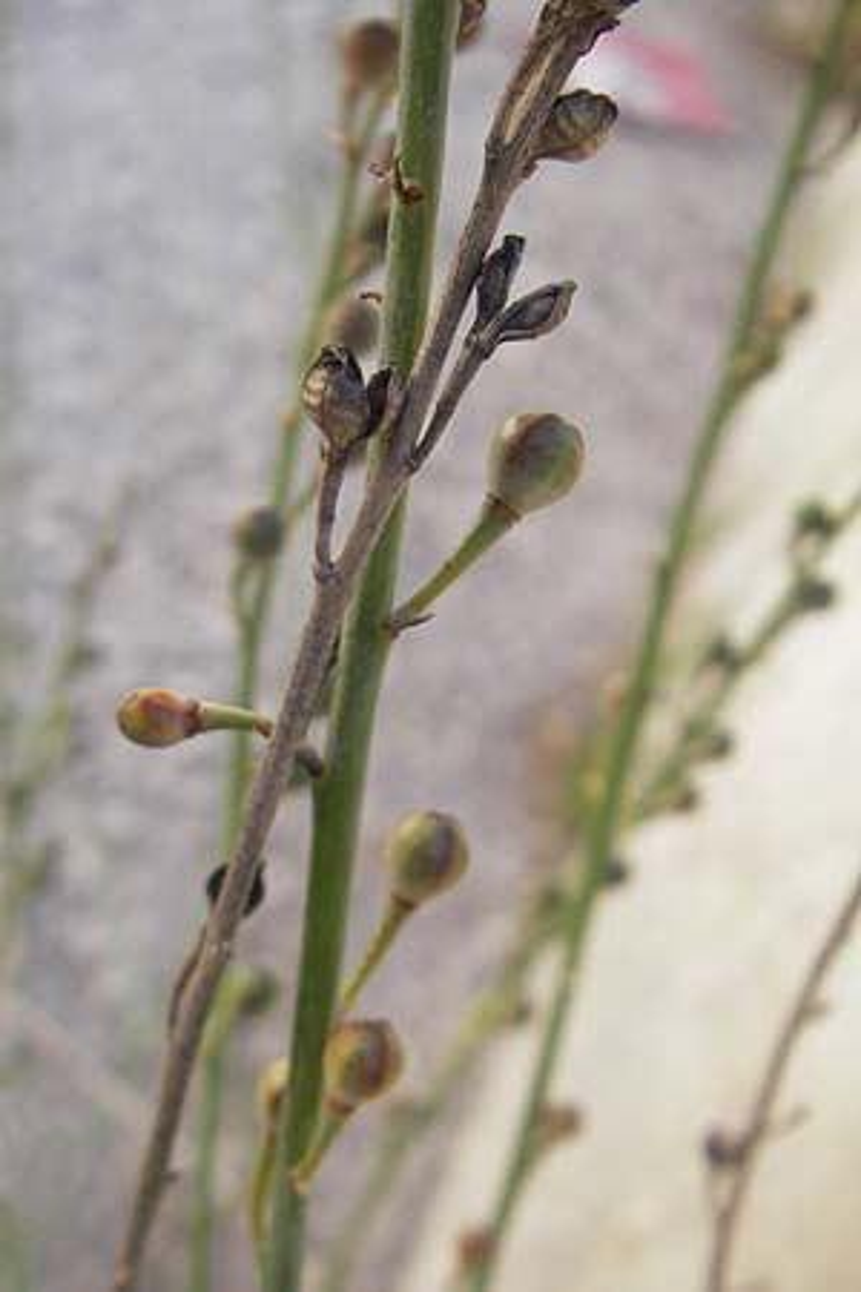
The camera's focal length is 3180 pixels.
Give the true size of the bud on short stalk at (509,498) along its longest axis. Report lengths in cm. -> 1.7 cm.
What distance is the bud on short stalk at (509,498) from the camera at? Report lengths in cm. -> 20.0 cm.
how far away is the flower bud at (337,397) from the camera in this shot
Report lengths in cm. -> 18.3 cm.
